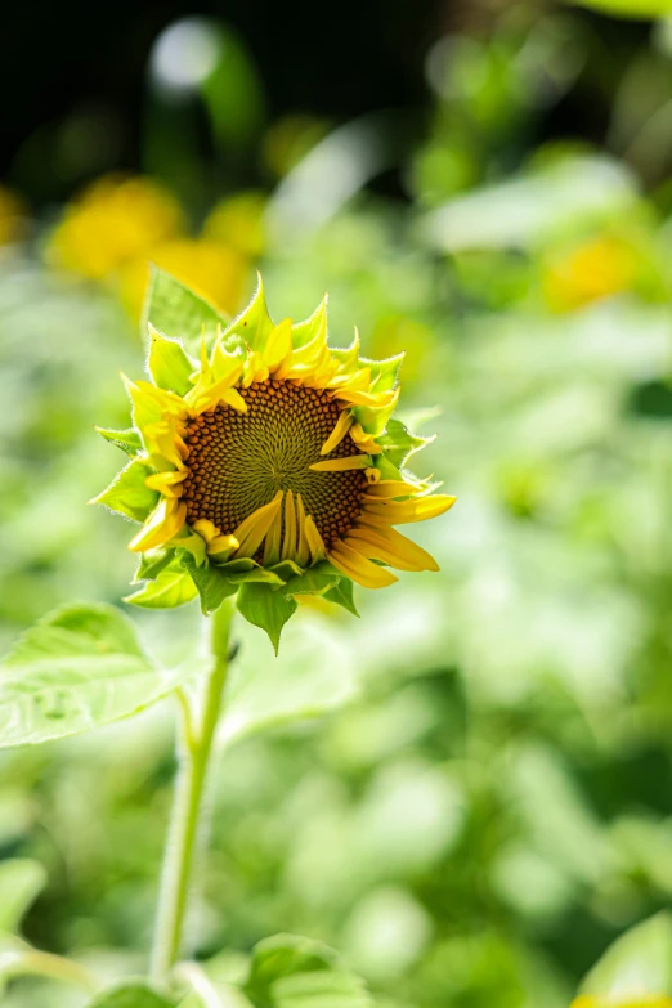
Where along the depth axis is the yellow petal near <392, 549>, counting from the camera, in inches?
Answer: Roughly 21 inches from the viewpoint.
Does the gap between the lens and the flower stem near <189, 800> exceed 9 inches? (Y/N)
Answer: Y
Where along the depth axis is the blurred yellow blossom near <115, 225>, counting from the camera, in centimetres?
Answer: That's 151 centimetres.
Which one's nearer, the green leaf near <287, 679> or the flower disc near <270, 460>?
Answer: I'd say the flower disc.
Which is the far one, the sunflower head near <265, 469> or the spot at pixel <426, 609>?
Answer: My answer is the spot at pixel <426, 609>.
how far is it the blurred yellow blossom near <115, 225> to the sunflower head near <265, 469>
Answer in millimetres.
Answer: Somewhere around 1011 millimetres.
